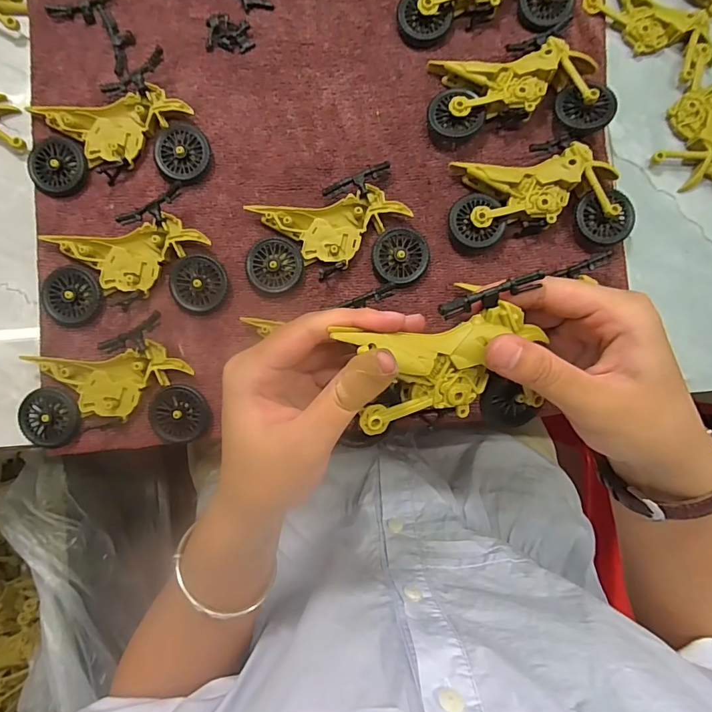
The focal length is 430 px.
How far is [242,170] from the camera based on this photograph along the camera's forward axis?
0.956 feet

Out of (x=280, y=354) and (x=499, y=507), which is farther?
(x=499, y=507)

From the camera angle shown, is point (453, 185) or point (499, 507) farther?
point (499, 507)

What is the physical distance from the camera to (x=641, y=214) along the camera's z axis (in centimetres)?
31.8

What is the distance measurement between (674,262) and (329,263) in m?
0.243

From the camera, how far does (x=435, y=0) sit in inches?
11.33

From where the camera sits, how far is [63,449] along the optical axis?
273mm

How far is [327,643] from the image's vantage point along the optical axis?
0.722 feet

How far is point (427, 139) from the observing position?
0.300m

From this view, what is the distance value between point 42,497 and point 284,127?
37.0 centimetres

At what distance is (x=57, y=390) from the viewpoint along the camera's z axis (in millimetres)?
270

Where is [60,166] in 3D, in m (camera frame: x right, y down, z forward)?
(-0.195, -0.125, 0.276)

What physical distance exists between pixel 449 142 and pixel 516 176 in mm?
53

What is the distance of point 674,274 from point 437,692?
1.002 ft

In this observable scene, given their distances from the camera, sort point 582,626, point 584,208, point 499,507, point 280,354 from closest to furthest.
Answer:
point 280,354 → point 582,626 → point 584,208 → point 499,507

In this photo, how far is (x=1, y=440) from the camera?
0.272m

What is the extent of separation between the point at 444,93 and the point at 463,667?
334 millimetres

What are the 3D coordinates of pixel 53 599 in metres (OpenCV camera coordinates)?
(-0.261, 0.209, 0.358)

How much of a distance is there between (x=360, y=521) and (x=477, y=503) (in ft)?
0.358

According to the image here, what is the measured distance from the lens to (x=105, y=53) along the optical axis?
28.9cm

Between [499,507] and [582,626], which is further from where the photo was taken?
[499,507]

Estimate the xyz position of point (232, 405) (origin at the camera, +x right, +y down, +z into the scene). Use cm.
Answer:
(-5.7, 2.2, 19.4)

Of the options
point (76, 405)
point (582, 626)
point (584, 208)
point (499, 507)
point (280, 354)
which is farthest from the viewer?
point (499, 507)
